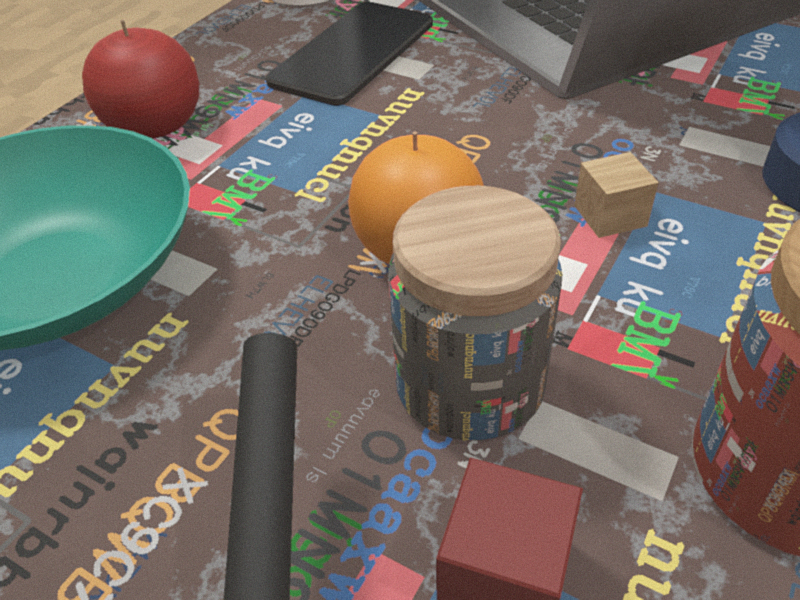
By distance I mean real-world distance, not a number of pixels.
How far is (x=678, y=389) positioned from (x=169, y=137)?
37.9 centimetres

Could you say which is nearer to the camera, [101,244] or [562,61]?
[101,244]

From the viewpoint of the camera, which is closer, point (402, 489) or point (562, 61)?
point (402, 489)

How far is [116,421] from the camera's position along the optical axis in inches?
14.18

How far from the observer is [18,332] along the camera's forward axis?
1.124ft

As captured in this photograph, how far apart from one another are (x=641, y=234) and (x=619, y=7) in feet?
0.52

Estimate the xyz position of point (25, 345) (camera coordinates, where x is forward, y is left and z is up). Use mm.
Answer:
(361, 180, -22)

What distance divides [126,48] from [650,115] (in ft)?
1.17

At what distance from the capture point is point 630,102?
1.776 feet

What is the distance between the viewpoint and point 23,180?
0.46m

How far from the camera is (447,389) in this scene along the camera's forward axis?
1.032 ft

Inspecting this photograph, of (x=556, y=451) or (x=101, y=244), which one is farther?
(x=101, y=244)

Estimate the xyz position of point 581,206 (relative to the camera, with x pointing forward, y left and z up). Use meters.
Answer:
(0.451, -0.109, 0.056)

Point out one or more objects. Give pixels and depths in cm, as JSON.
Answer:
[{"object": "cube", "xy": [615, 194], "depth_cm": 41.9}]

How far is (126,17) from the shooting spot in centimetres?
217.3

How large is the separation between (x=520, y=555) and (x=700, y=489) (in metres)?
0.11

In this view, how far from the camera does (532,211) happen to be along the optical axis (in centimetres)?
30.6

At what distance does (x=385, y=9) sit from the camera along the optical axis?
0.65m
